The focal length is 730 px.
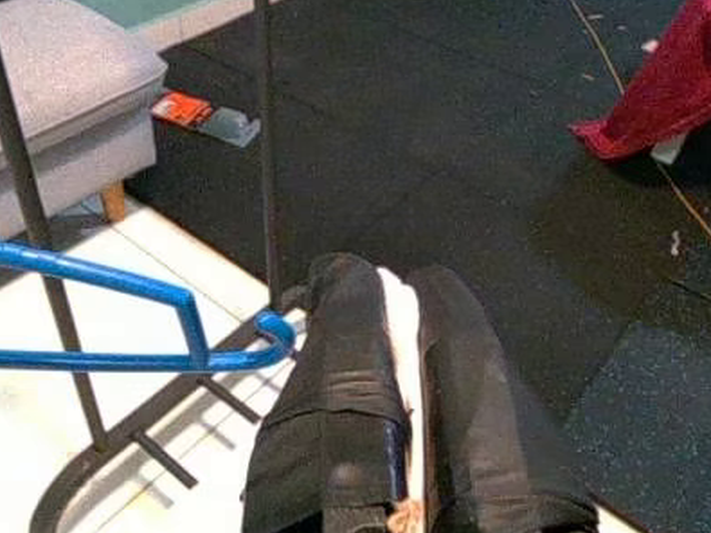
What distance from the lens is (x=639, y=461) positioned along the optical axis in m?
0.998

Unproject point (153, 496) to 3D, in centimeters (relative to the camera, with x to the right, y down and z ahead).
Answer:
(-25.2, 28.5, 92.2)

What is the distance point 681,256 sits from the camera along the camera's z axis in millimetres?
1298

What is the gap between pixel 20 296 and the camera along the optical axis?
1.144 metres

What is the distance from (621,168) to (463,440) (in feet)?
4.987

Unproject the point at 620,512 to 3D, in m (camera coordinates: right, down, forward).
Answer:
(0.328, 0.304, 0.945)

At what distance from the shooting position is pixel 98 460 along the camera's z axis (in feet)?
2.715

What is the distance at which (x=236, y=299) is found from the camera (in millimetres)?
1173

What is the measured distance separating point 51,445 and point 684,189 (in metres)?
1.205

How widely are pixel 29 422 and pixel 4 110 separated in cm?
57.9

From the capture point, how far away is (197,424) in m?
1.000

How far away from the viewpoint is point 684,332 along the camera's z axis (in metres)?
1.169

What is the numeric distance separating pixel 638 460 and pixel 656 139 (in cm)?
63.2

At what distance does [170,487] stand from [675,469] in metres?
0.656

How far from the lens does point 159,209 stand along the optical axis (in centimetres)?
131.7

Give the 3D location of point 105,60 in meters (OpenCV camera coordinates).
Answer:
(-0.365, -0.300, 1.028)

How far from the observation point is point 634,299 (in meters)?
1.215

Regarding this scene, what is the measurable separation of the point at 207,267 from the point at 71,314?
1.754 feet
